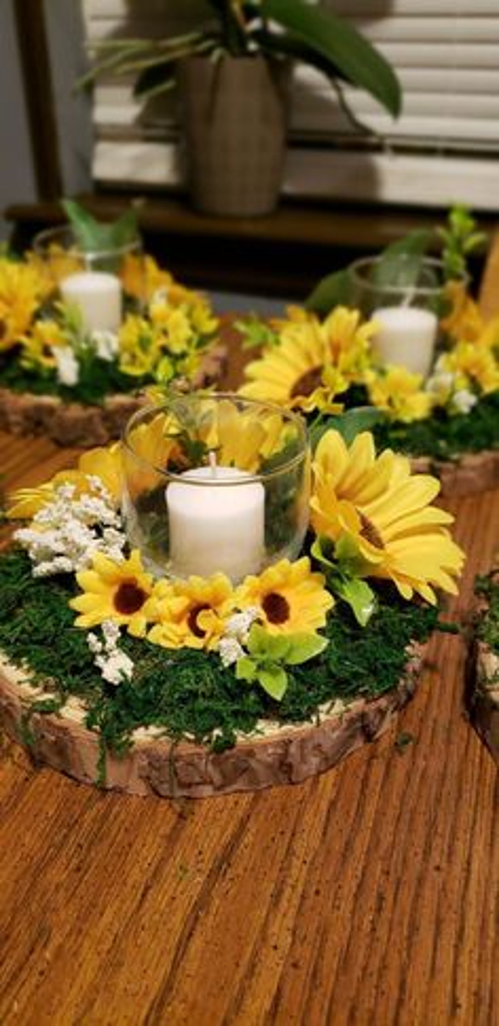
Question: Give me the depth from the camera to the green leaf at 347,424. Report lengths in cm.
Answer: 61.7 cm

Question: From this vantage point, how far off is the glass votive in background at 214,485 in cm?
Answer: 56.1 cm

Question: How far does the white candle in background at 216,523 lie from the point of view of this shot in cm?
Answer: 56.8 cm

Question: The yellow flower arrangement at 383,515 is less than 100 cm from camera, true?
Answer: yes

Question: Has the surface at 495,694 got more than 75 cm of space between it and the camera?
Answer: no

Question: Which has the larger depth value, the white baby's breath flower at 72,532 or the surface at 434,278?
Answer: the surface at 434,278

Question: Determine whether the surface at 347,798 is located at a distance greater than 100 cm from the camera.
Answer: no

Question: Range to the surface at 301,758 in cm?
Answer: 55.7 cm

